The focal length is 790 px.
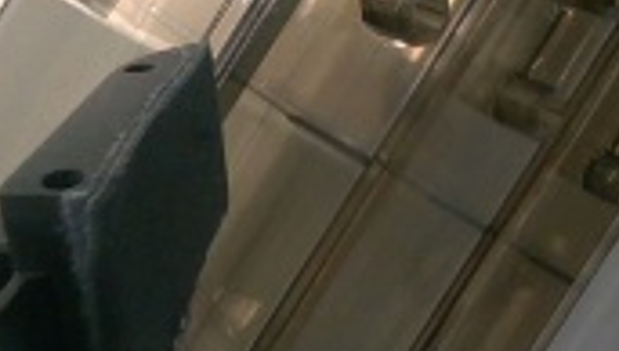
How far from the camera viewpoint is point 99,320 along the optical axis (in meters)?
0.082

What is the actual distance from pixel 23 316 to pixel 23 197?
1.2cm

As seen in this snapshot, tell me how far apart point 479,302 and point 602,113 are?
1.82 inches

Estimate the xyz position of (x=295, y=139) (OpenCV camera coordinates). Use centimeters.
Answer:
(-0.2, -0.6, 12.7)

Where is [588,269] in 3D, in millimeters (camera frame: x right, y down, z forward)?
(63, 21, 171)

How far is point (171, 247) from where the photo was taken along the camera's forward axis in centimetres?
9.6

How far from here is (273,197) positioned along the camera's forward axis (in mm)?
129

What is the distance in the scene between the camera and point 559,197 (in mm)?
158

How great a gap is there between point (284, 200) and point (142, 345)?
46 mm

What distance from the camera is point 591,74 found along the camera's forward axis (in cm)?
14.8

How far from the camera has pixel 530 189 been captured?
0.502 feet

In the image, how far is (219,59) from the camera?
0.116 meters

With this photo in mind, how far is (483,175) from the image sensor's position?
146 millimetres

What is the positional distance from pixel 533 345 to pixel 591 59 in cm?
6.7

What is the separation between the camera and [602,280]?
0.171 meters

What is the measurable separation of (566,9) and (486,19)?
18mm

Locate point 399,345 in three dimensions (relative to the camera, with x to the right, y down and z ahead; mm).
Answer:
(18, 33, 154)
